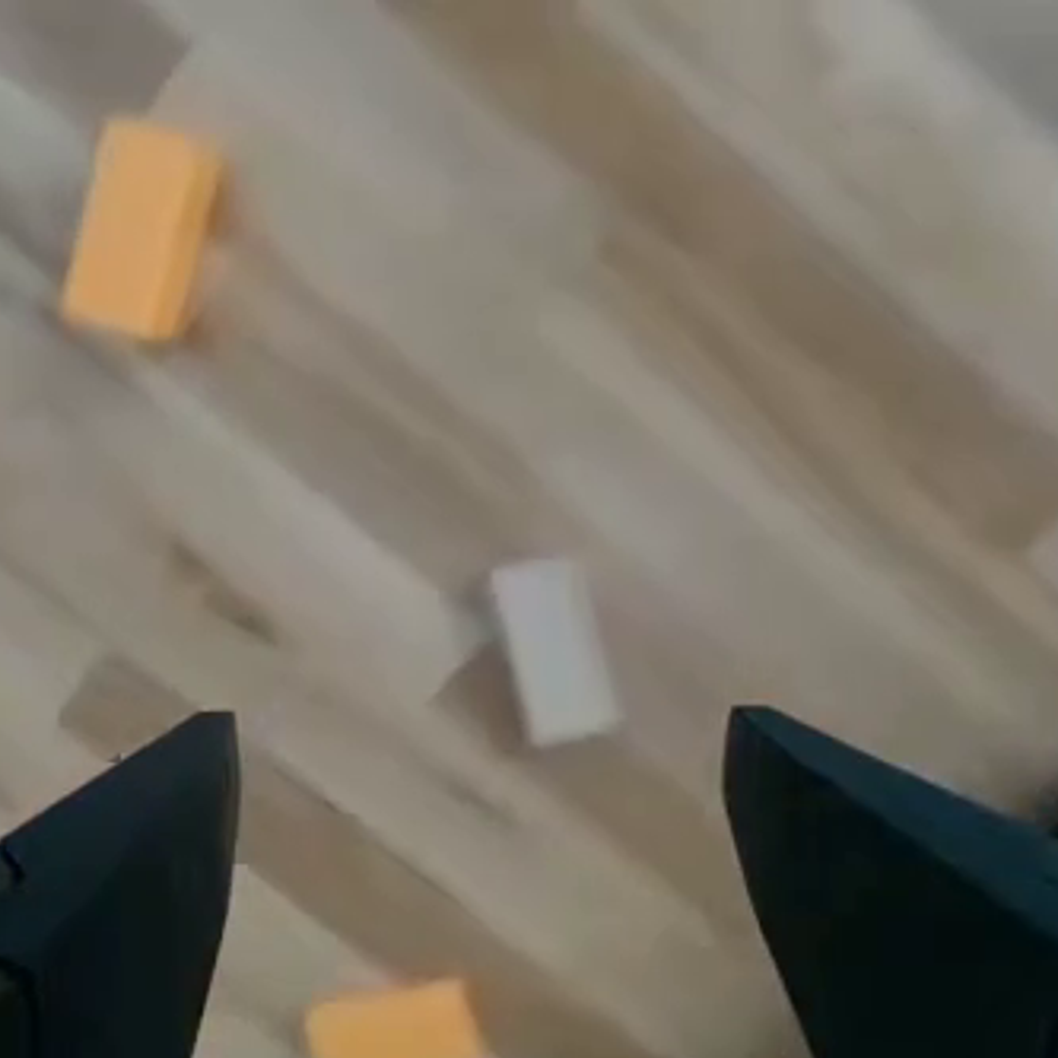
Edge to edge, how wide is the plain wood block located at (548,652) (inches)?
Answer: 1.2 inches.
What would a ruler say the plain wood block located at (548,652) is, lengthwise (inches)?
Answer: 2.5 inches.
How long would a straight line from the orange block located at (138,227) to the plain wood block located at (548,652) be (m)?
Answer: 0.186 meters.
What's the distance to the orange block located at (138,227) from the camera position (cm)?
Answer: 30.9 centimeters.
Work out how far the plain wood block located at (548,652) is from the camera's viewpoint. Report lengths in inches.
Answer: 13.6 inches.
